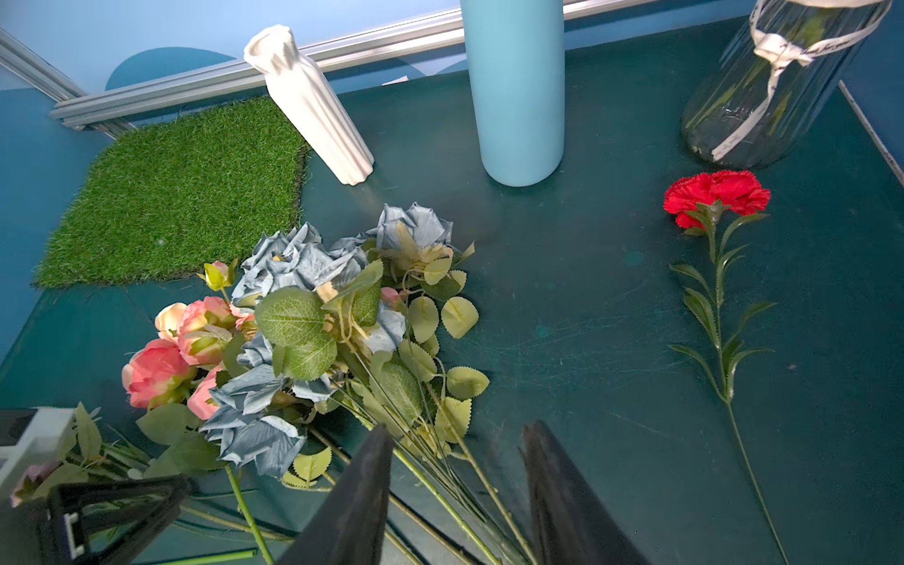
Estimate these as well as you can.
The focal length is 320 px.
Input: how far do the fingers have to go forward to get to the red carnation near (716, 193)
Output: About 22.0 centimeters
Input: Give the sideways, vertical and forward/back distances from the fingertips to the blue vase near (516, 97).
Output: Right by 5.5 centimeters, up by 8.8 centimeters and forward by 25.2 centimeters
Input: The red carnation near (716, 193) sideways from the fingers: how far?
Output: Right by 23.5 centimeters
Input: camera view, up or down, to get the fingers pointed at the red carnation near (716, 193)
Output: Up
